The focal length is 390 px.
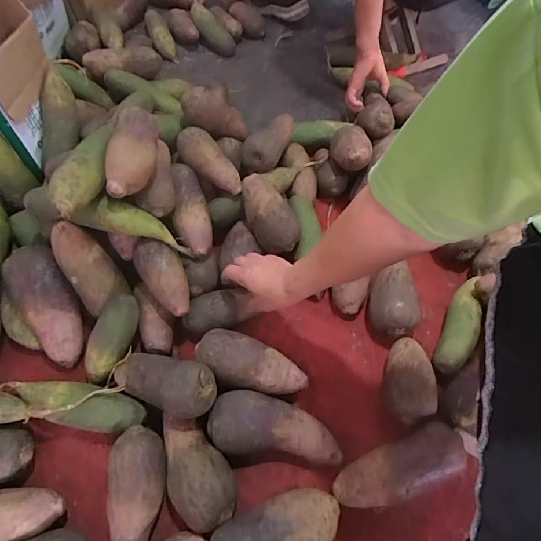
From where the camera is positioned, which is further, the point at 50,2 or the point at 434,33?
the point at 434,33

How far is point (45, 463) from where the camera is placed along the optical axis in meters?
0.539

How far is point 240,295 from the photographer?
24.34 inches

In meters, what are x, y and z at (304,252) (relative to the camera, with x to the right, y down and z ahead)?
(0.059, -0.031, 0.670)

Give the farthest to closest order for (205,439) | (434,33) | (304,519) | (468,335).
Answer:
(434,33) → (468,335) → (205,439) → (304,519)

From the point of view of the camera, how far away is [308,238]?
667mm

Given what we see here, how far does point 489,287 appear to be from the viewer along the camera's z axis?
2.000 feet

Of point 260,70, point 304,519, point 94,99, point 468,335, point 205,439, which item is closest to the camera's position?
point 304,519

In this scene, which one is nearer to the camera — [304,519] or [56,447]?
[304,519]

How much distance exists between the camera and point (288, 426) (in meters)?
0.512

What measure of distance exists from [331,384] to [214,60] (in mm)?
894

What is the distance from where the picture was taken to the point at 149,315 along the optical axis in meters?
0.596

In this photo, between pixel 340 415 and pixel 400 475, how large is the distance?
11.1 centimetres

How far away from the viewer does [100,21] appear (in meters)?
1.053

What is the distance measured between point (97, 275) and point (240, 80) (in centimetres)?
66.0

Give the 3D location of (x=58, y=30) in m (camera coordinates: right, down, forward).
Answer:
(-0.509, -0.574, 0.924)

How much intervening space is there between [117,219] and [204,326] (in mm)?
206

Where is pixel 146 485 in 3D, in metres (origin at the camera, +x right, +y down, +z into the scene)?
(-0.153, 0.266, 0.476)

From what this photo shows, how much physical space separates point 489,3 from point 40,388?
156.7cm

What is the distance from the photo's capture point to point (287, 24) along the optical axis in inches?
44.34

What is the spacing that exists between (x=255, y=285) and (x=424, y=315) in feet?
1.066

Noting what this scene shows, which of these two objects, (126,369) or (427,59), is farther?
(427,59)

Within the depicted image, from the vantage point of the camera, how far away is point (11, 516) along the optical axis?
44.9cm
